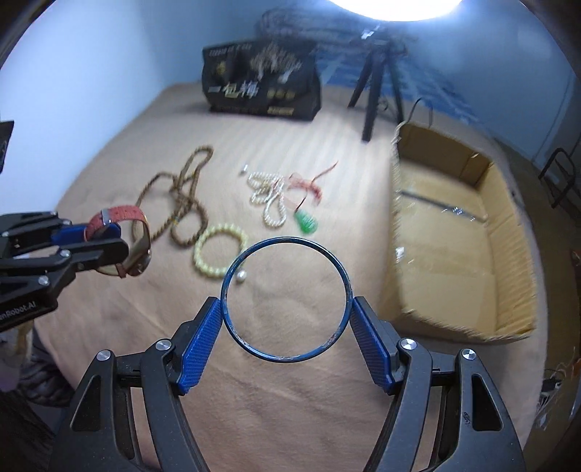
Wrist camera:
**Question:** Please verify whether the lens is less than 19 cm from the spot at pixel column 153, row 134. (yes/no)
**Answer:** No

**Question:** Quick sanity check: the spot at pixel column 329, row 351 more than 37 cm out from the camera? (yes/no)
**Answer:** No

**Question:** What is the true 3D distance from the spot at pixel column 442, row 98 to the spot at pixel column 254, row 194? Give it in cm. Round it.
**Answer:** Approx. 77 cm

